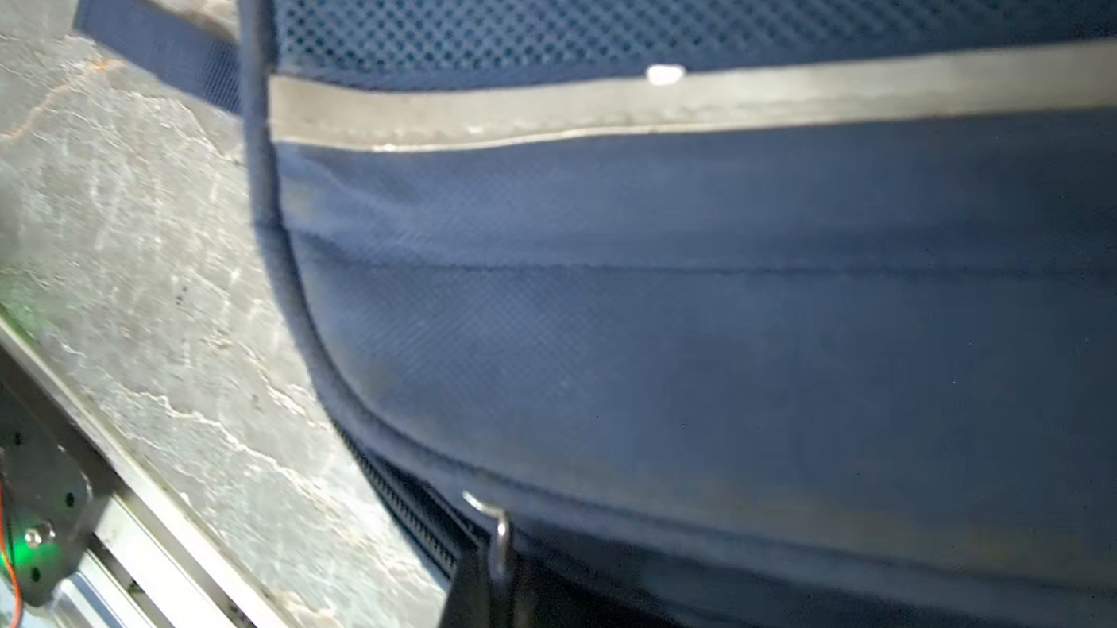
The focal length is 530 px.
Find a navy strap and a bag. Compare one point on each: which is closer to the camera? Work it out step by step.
Navy strap: pixel (117, 19), depth ~ 23.0 cm
Bag: pixel (774, 138), depth ~ 6.2 cm
Compare the depths: 6.2 < 23.0
Answer: bag
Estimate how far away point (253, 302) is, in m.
0.21
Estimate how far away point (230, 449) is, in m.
0.21
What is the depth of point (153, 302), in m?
0.23
